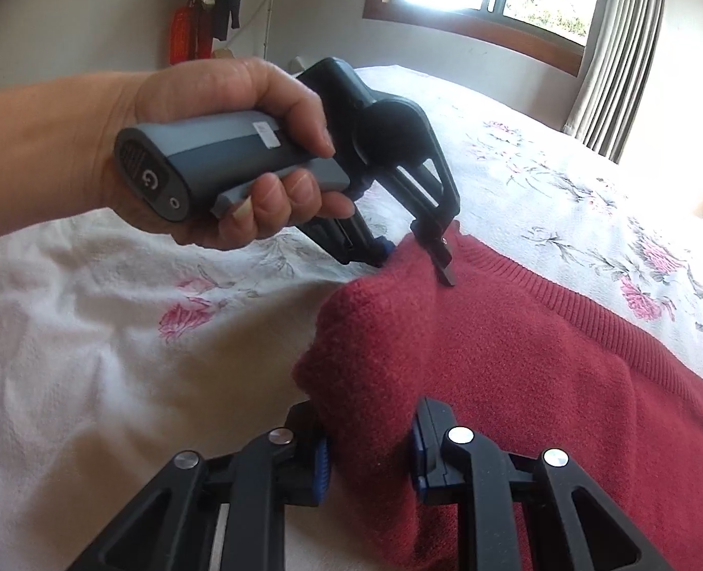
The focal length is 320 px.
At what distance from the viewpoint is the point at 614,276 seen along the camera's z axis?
0.341 meters

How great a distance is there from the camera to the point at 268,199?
123mm

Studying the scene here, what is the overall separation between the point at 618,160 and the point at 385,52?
1.522 metres

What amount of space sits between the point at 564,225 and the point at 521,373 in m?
0.381

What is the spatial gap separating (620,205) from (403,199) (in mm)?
722

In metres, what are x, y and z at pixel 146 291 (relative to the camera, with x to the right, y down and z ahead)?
(-0.164, 0.004, 0.214)

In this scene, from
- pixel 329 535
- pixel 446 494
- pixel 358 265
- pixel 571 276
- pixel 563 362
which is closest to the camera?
pixel 446 494

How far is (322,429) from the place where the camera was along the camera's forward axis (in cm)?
8.4

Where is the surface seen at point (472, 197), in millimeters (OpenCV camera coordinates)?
(181, -134, 441)

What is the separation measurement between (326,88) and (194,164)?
0.337 feet

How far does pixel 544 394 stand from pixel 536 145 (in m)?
0.849

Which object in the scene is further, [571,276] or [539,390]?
[571,276]

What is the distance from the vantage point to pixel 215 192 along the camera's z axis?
4.20 inches

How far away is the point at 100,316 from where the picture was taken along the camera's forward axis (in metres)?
0.192

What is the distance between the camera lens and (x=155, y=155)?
0.087m

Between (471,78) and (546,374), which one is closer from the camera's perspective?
(546,374)

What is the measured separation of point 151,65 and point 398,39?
1.625 meters

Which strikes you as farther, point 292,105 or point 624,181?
point 624,181

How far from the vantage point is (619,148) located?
1034 millimetres

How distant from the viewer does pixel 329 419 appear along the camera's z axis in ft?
0.273

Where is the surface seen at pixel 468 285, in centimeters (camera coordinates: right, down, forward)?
(9.6, -0.1, 25.0)

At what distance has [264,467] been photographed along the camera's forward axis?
6.3 cm

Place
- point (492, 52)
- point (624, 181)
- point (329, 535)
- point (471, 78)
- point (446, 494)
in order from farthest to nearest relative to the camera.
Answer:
point (471, 78) → point (492, 52) → point (624, 181) → point (329, 535) → point (446, 494)
